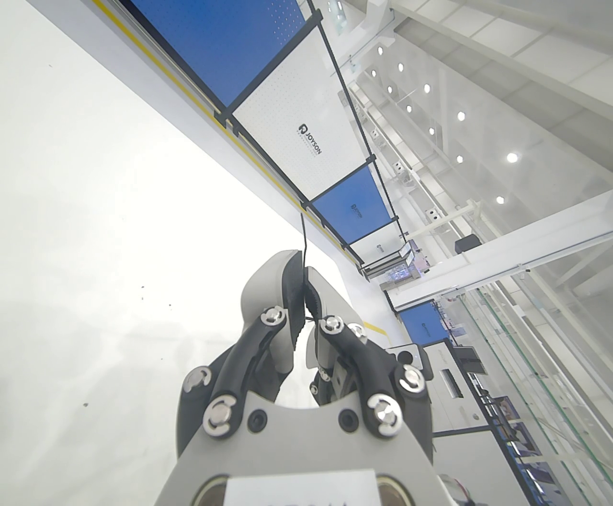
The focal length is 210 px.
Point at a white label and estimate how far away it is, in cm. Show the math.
Location: (341, 487)
Edge pixels: (226, 487), (377, 487)
Size in pixels = 377 - 226 = 151 px
Physical size ≈ 3.6 cm
Distance = focal length × physical size / size in pixels = 210 × 3.6 / 151 = 5.0 cm
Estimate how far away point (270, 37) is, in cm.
152.8
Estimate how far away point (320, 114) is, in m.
2.02
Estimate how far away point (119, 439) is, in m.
0.14
